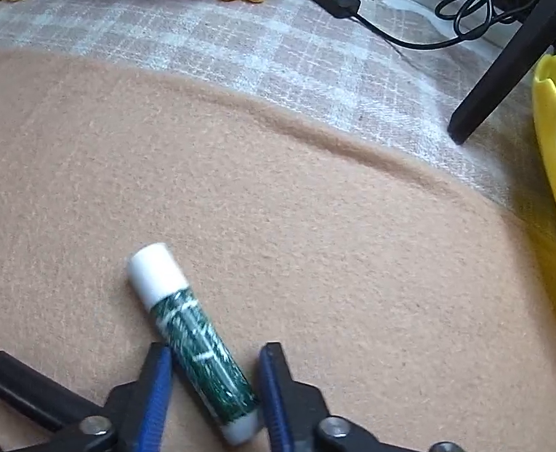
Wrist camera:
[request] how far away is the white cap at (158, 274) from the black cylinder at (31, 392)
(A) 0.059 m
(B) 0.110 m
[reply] (A)
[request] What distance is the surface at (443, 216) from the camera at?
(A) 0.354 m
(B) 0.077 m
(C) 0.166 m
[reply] (C)
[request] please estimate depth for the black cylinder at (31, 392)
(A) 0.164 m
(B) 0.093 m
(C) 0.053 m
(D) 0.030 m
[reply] (B)
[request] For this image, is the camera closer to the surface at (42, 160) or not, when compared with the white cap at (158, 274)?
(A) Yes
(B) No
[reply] (B)
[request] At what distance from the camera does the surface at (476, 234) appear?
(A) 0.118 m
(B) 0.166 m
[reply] (B)
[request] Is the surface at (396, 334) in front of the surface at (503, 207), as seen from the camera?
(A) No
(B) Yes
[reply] (B)
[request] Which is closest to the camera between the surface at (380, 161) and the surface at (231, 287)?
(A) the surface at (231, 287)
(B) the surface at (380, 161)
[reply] (A)
